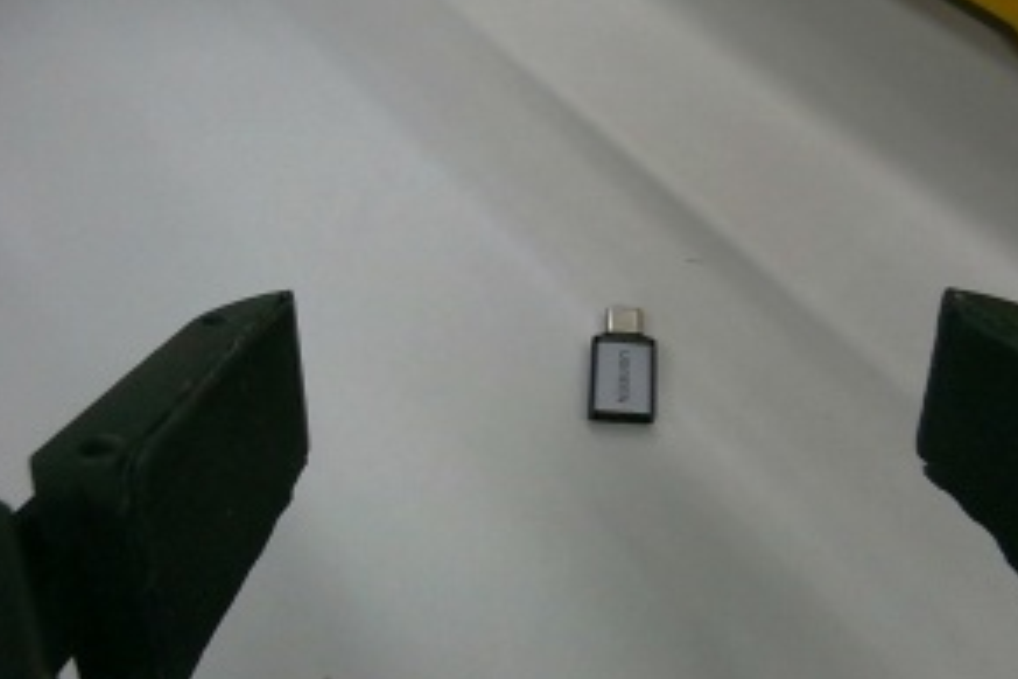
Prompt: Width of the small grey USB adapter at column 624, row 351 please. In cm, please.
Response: Best guess: 1.4 centimetres.

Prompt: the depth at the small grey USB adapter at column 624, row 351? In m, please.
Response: Depth: 0.167 metres.

